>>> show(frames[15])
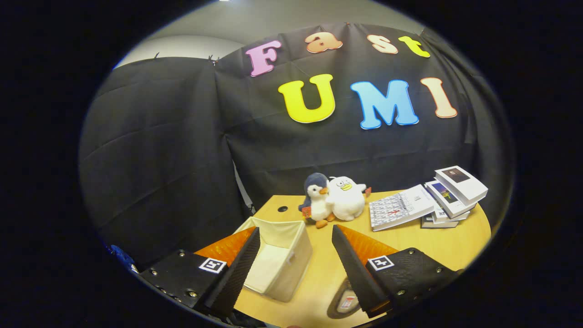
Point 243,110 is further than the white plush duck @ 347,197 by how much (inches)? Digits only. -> 15.9
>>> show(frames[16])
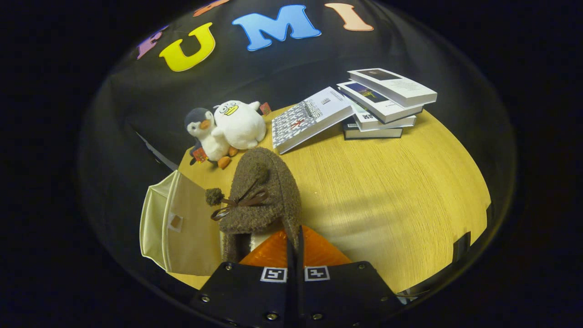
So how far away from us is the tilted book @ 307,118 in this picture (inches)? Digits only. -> 15.7
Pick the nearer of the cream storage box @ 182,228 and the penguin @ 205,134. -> cream storage box
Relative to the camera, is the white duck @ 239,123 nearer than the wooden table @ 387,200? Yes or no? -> no
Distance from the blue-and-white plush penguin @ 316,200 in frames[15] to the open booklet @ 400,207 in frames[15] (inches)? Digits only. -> 13.0
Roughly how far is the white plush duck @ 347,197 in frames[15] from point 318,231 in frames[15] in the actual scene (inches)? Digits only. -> 7.3
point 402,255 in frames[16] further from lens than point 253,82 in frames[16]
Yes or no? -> no
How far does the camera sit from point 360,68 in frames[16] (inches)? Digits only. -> 21.0
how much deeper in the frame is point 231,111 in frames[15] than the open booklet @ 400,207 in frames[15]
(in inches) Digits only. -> 20.8
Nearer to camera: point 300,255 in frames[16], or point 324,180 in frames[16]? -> point 300,255 in frames[16]
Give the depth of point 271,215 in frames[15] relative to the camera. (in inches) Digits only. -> 28.9
